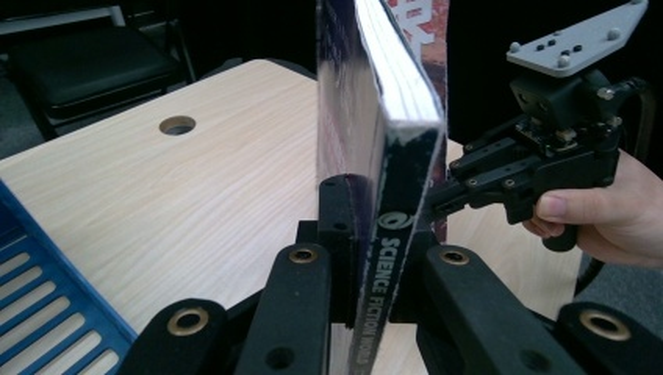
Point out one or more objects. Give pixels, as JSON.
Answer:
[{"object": "magazine", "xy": [391, 94]}]

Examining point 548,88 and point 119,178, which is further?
point 119,178

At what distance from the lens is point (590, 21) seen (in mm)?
210

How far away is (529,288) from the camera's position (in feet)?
1.106

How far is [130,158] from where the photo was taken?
425 millimetres

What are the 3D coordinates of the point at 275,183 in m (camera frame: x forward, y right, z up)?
(0.415, -0.068, 0.005)

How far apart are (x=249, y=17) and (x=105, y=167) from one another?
132.9 centimetres

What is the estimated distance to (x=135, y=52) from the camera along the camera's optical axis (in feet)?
3.548

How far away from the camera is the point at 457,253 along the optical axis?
2.98 inches

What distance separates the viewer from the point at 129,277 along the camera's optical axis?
0.309 meters

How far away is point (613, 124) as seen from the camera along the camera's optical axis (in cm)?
20.9

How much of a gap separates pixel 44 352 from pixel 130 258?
0.091m

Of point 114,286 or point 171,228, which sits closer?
point 114,286

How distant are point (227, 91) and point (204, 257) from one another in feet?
1.074

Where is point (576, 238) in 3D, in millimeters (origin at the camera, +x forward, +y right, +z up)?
(265, 193, -40)

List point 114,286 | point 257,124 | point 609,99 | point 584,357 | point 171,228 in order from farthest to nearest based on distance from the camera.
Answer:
point 257,124 → point 171,228 → point 114,286 → point 609,99 → point 584,357

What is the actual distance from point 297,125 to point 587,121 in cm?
36.3

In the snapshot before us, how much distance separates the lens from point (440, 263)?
0.072 meters
